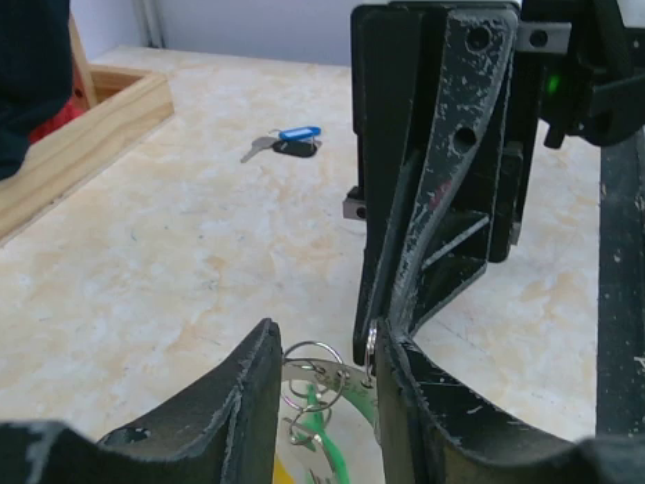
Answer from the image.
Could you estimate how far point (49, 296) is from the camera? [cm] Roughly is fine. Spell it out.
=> Forty centimetres
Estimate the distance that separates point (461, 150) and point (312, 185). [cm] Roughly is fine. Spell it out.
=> Thirty-three centimetres
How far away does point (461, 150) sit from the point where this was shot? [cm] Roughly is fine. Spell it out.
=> Eighteen centimetres
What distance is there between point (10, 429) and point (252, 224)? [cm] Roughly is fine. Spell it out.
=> Forty-three centimetres
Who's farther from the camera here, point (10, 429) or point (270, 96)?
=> Point (270, 96)
